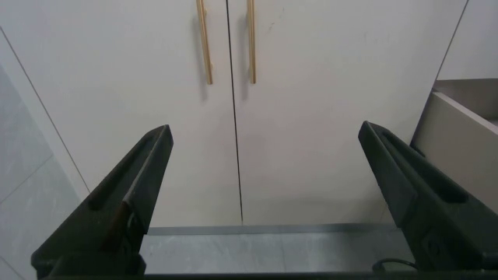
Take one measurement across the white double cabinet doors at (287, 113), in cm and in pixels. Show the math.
True size ≈ 75.6 cm
Endpoints: (48, 113), (420, 113)
Apparent size = 420 − 48 = 372 px
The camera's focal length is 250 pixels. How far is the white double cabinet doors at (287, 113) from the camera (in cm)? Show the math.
Depth = focal length × true size ÷ apparent size = 250 × 75.6 ÷ 372 = 50.8 cm
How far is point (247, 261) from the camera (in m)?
0.750
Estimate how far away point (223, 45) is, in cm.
42.8
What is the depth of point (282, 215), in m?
0.695
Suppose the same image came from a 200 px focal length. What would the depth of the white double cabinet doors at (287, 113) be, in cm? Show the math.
Depth = focal length × true size ÷ apparent size = 200 × 75.6 ÷ 372 = 40.6 cm
